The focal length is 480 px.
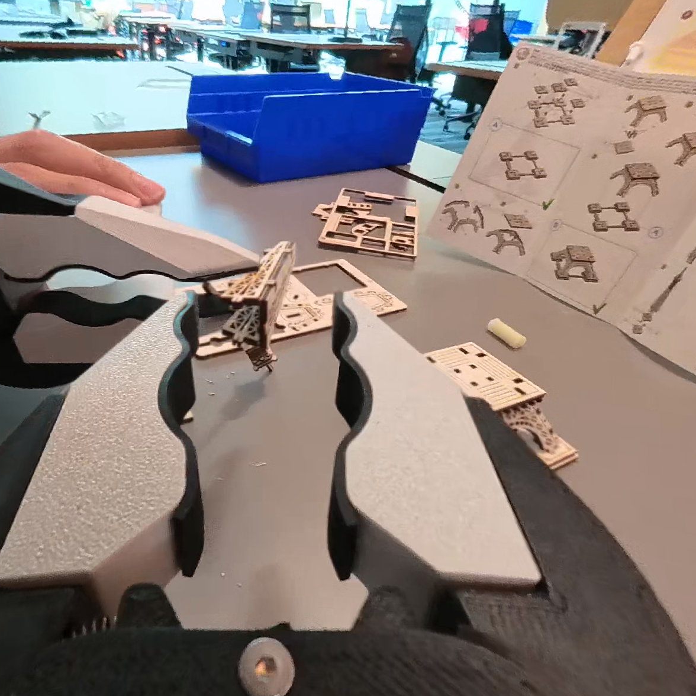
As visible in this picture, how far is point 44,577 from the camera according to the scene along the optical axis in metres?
0.056

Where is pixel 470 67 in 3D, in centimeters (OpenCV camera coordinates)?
(48.0, -118.7, 209.8)

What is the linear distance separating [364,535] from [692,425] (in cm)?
29.6

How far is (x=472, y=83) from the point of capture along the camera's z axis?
2.348 metres

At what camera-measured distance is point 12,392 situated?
0.776 feet

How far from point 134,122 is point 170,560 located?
840 millimetres

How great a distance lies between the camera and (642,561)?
22.3 cm

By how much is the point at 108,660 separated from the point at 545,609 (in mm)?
52

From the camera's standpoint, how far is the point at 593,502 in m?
0.246

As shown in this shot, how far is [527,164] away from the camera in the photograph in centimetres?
41.9

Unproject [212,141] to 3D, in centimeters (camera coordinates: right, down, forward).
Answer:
(-19.5, -28.9, 63.3)

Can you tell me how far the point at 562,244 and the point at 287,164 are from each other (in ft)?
1.128

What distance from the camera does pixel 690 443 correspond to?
0.291 m

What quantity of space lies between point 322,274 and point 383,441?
1.084ft

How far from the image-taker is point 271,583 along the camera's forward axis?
0.598ft

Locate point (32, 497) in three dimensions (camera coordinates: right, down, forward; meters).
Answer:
(-0.048, 0.022, 0.065)

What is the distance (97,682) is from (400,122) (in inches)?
28.52

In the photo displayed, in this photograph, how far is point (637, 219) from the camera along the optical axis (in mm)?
378
